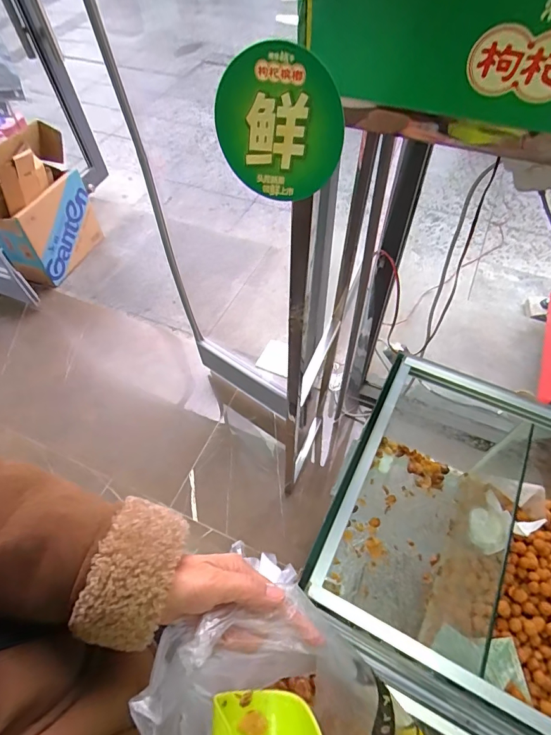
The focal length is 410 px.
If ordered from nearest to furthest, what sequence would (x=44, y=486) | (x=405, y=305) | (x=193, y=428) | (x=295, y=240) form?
(x=44, y=486) → (x=295, y=240) → (x=193, y=428) → (x=405, y=305)

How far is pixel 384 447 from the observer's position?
0.680 meters

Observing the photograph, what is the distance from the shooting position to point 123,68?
2.131 m

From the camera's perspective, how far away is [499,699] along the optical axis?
0.320 meters

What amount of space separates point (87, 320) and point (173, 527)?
150.9 centimetres

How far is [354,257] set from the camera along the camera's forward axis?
0.827 meters

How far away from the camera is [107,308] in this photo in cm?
166.9

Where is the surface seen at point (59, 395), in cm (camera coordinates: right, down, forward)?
(-79.7, 10.2, 150.0)

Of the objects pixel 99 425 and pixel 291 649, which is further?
pixel 99 425

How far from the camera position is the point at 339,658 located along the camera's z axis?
0.310 m

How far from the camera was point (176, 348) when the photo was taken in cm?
155.2

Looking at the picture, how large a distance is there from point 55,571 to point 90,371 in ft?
4.434

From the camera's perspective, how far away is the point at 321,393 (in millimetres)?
1321

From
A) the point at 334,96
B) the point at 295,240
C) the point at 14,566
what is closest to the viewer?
the point at 334,96

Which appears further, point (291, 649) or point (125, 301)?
point (125, 301)

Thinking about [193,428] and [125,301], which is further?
[125,301]

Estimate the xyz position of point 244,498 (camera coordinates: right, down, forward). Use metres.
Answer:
(-0.096, 0.413, 1.276)

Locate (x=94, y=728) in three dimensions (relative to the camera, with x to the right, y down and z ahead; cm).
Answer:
(-12.7, 25.3, 28.4)

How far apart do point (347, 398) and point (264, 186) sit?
1.032 meters

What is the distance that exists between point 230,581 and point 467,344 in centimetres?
140.7

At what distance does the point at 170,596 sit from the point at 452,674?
240 millimetres

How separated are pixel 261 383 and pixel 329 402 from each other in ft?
0.791

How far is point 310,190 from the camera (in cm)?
30.8
